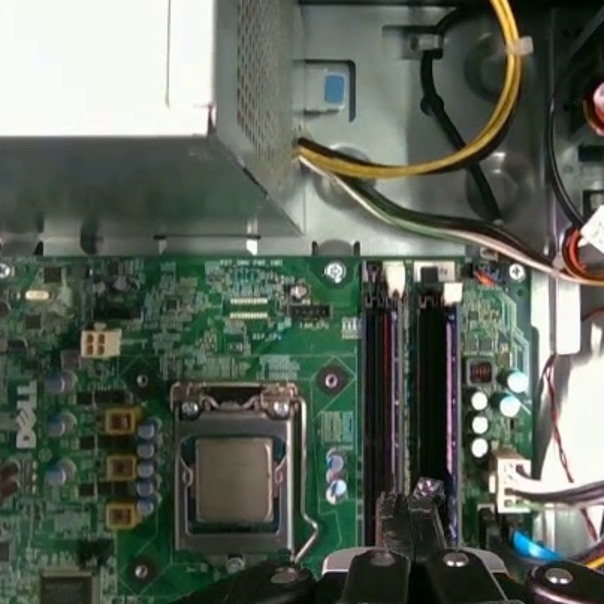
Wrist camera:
estimated width of the bare processor socket seen at (235,482): 46mm.
the bare processor socket seen at (235,482) estimated length: 65mm.
estimated 3D distance, the bare processor socket seen at (235,482) to the grey power-supply box seen at (60,42): 175mm.
distance camera to the grey power-supply box seen at (60,42): 96mm.
